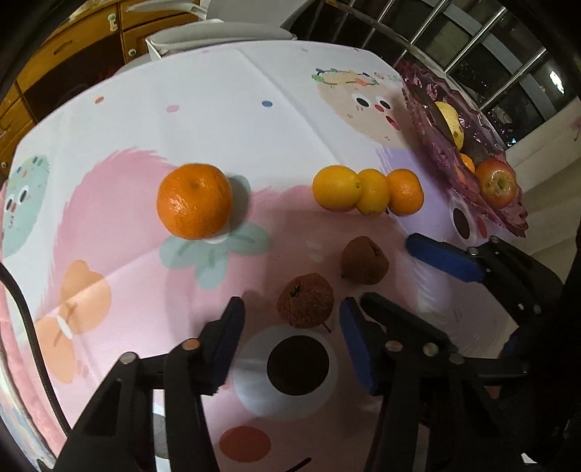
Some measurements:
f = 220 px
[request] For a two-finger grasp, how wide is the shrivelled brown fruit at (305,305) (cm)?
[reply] 3.1 cm.
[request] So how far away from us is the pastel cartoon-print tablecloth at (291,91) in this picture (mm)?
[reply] 198 mm.
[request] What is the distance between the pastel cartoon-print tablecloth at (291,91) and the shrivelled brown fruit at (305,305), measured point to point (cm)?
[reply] 21.4 cm.
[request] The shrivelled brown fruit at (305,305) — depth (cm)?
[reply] 11.8 cm.
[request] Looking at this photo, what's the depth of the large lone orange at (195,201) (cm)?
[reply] 10.5 cm.
